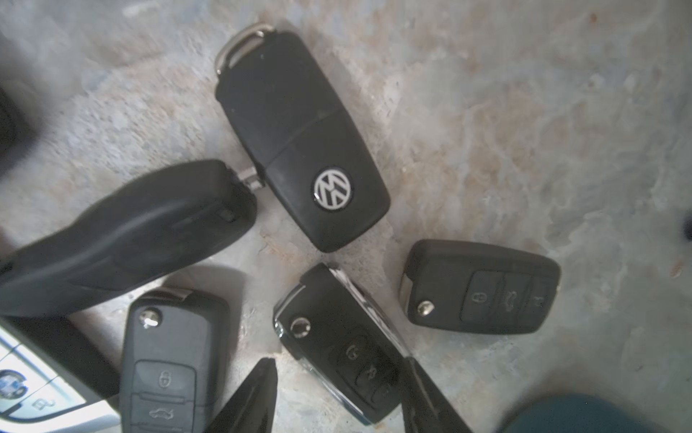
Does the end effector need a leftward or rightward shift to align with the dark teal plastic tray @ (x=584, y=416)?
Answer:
Easy: right.
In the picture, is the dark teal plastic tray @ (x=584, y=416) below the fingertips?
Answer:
Yes.
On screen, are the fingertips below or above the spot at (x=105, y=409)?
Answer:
In the picture, the fingertips are above the spot at (x=105, y=409).
